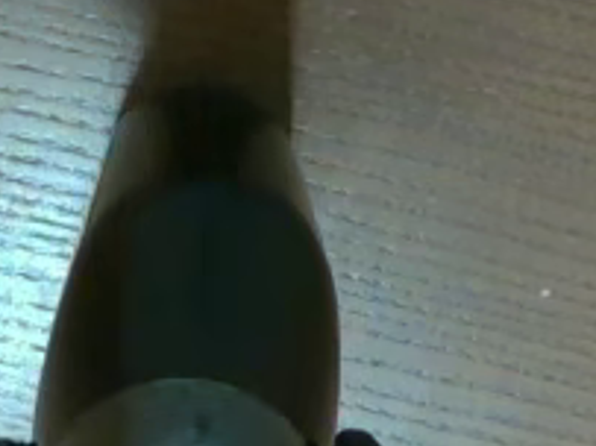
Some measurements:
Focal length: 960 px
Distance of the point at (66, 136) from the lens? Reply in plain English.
Seen from the camera, the point at (66, 136) lies at a depth of 6.4 inches.
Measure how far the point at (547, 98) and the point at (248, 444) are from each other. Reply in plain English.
A string stretched from the point at (547, 98) to the point at (248, 444) would measure 4.1 inches.
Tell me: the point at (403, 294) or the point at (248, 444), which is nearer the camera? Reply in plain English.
Between the point at (403, 294) and the point at (248, 444), the one more in the foreground is the point at (248, 444).
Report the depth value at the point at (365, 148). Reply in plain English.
The point at (365, 148) is at a depth of 6.7 inches.
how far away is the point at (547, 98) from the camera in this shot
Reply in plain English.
The distance between the lens and the point at (547, 98) is 6.7 inches.
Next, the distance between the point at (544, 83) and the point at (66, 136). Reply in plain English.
The direct distance between the point at (544, 83) and the point at (66, 136) works out to 3.2 inches.
